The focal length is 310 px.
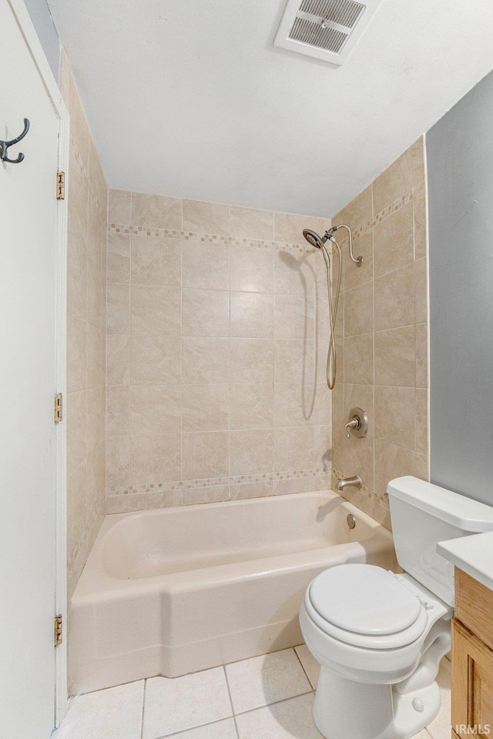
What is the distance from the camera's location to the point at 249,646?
1273mm

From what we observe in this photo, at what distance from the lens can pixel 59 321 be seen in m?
1.02

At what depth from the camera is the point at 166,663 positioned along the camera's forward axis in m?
1.20

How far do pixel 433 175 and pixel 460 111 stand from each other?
213 millimetres

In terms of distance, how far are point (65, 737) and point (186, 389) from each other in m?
1.40

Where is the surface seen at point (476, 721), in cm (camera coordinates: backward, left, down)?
(-65, -49, 75)

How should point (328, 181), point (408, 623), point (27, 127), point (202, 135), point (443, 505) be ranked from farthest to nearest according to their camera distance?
1. point (328, 181)
2. point (202, 135)
3. point (443, 505)
4. point (408, 623)
5. point (27, 127)

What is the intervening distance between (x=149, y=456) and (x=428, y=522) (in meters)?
1.43

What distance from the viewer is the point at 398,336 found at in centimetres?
150

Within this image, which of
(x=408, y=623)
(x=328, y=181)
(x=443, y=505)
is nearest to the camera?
(x=408, y=623)

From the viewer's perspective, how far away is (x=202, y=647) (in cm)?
122

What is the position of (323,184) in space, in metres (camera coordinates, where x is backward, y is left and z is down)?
(-1.71, -0.43, -1.04)

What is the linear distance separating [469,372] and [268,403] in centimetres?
111

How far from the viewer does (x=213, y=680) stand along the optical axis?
1.19 meters

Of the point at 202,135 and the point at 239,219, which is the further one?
the point at 239,219

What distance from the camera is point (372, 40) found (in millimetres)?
954

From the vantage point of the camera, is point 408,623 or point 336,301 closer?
point 408,623

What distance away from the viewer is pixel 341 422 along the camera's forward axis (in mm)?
1987

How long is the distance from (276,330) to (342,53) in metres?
1.28

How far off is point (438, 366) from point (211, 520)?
1488 mm

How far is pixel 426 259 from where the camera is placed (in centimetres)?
134

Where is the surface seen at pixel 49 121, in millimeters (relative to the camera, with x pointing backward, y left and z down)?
(-926, 596, -753)

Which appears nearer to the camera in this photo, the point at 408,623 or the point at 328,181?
the point at 408,623
